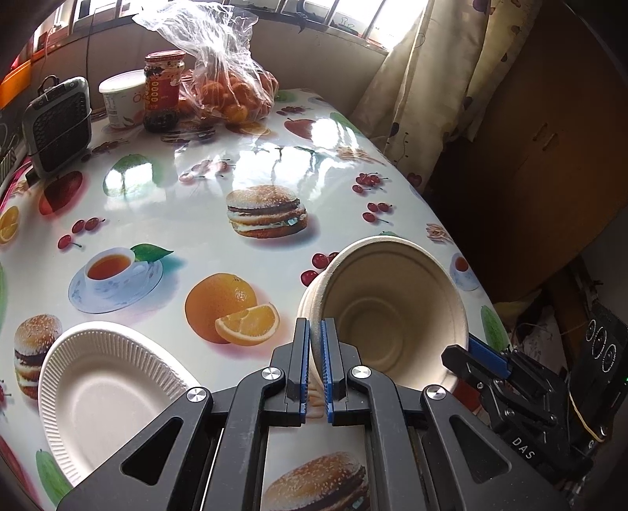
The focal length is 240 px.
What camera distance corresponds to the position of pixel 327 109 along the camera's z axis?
48.1 cm

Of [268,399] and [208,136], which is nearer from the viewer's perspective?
[268,399]

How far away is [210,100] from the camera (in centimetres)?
30.7

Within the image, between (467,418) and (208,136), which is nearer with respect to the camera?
(467,418)

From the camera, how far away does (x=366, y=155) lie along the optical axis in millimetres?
408

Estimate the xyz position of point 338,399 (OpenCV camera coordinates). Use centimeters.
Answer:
(0.9, 4.7, 7.4)

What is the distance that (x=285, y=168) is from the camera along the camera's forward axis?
0.323 metres

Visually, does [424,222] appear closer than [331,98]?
Yes

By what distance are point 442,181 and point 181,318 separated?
107.4cm

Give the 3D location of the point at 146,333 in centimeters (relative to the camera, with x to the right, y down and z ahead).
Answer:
(-13.6, 5.7, 15.8)

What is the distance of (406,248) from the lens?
0.166 m

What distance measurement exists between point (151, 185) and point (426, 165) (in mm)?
607

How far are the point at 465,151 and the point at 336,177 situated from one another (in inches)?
31.61

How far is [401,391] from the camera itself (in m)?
0.074

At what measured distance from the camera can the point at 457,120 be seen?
1.525 ft

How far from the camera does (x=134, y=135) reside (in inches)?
10.65

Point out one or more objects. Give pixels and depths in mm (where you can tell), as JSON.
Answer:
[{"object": "dark brown wooden cabinet", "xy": [549, 149]}, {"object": "glossy fruit-and-burger-printed counter", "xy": [188, 197], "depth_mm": 243}]

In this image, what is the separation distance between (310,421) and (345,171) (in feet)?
1.133
